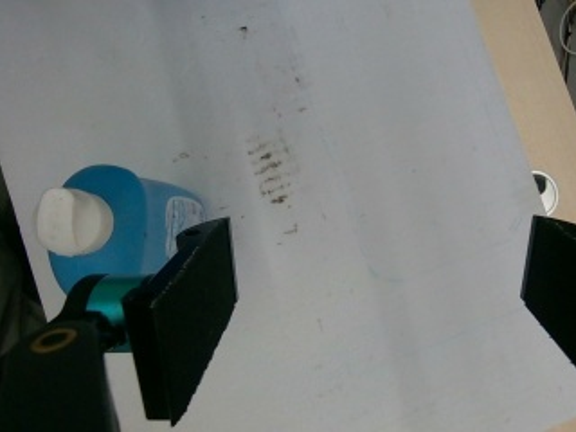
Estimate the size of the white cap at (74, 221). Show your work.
True size: about 3.2 cm
Endpoints: (74, 189), (74, 254)
Size in pixels = 254 - 189 = 65 px
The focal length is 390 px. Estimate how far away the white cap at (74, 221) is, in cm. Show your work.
Distance = focal length * true size / size in pixels = 390 * 3.2 / 65 = 19.2 cm
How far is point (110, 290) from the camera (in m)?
0.073
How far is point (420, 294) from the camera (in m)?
0.402
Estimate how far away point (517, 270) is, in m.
0.416
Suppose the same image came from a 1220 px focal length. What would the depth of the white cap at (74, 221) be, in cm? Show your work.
Distance = focal length * true size / size in pixels = 1220 * 3.2 / 65 = 60.1 cm
